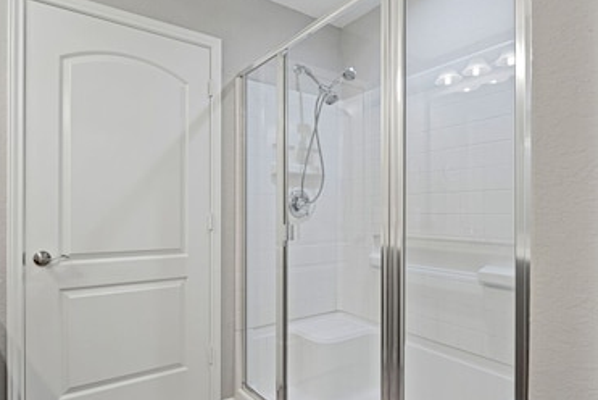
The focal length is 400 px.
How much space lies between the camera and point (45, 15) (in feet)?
5.47

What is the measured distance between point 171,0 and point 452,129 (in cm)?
154

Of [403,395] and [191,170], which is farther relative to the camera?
[191,170]

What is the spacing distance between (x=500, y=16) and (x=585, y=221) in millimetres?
901

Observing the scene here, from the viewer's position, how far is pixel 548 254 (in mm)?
807

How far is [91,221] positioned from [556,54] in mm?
1796

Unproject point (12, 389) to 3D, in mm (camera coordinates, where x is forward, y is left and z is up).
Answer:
(1561, 1200, -789)

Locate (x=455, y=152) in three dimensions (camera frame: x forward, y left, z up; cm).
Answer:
(166, -61, 19)

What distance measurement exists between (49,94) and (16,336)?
104 cm

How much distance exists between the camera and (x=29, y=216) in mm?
1621

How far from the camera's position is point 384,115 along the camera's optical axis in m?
1.47

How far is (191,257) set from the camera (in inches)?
82.7

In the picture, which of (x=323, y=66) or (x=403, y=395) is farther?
(x=323, y=66)

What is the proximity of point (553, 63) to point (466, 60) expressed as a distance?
907mm

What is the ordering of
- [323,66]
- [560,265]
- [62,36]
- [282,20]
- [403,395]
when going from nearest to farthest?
[560,265] < [403,395] < [62,36] < [323,66] < [282,20]

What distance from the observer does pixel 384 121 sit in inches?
57.9

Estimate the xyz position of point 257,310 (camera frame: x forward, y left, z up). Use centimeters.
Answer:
(222, 25, -62)

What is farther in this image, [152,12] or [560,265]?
[152,12]

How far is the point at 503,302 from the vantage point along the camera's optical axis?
1452mm

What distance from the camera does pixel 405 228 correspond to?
144cm

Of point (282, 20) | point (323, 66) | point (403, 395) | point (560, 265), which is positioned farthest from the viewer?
point (282, 20)

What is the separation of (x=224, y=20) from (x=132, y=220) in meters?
1.24

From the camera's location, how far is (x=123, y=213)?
6.17 feet
